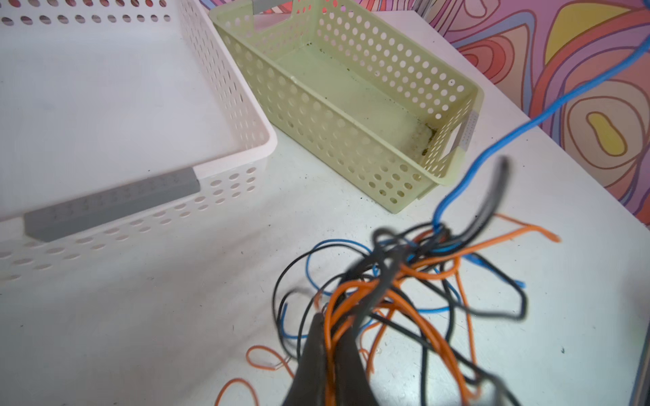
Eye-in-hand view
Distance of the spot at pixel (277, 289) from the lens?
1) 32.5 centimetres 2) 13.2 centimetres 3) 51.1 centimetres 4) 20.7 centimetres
4) 20.7 centimetres
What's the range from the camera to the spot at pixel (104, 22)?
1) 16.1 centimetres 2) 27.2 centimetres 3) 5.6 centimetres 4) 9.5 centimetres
2) 27.2 centimetres
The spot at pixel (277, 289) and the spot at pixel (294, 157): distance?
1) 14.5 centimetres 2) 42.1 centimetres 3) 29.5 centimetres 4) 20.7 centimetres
1) 14.5 centimetres
